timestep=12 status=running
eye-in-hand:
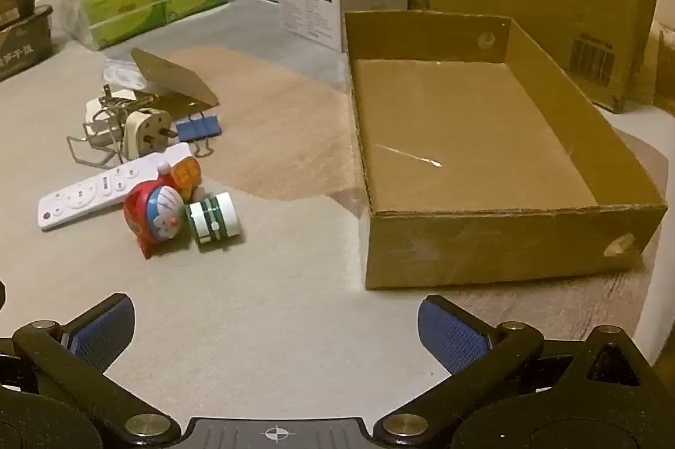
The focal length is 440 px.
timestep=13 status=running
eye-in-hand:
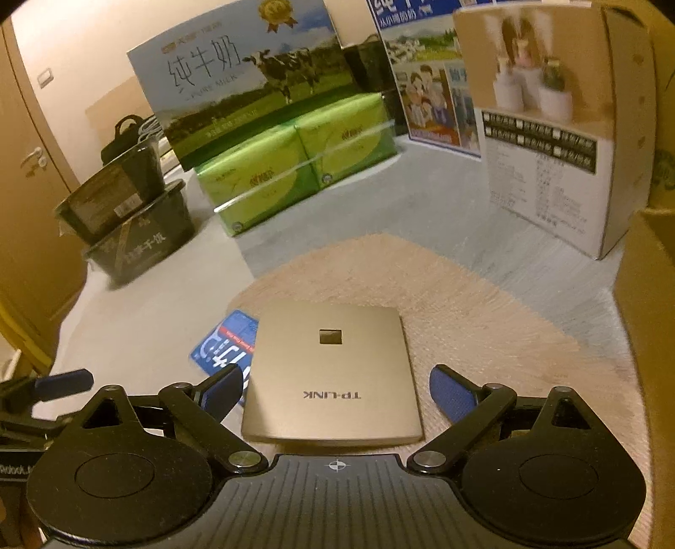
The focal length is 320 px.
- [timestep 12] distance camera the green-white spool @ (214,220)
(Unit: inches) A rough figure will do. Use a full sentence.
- As far as I can tell, the green-white spool @ (214,220) is 12 inches from the camera.
